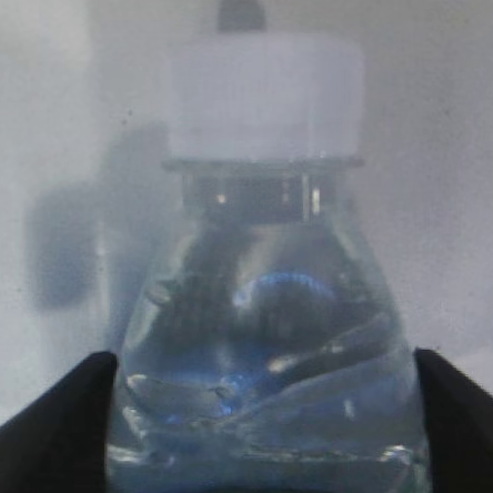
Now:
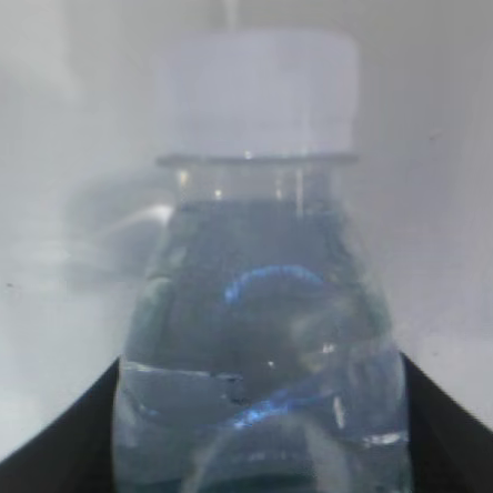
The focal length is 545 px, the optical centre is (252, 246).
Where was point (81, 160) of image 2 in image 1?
[29, 113]
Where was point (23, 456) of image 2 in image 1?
on the gripper
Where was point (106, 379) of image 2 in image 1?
on the gripper
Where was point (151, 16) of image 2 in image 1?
out of view
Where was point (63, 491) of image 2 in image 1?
on the gripper
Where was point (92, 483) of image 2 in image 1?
on the gripper
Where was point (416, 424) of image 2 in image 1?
on the gripper
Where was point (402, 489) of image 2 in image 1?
on the gripper
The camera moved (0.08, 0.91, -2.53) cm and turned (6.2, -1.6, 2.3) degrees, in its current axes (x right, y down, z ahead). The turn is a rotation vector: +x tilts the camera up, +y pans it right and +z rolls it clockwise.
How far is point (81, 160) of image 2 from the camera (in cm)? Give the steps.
Match in image 1: (29, 113)
Lens distortion: small
Without the rotation = (29, 113) rotated by (-6.2, 1.6, -2.3) degrees = (47, 184)
Shift in x = 47 - 81 = -34 px
Pixels from centre = 47 - 252 = -205 px
Depth = (focal length * move right - pixels from centre * move ahead) / shift = (545 * 0.08 - (-205) * (-2.53)) / (-34) = (43.6 - 518.65) / (-34) = -475.05 / (-34) = 14.0 cm
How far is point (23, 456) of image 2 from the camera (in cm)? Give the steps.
Match in image 1: it moves with the camera, so can't triangulate
Depth by eye: about 7.8 cm
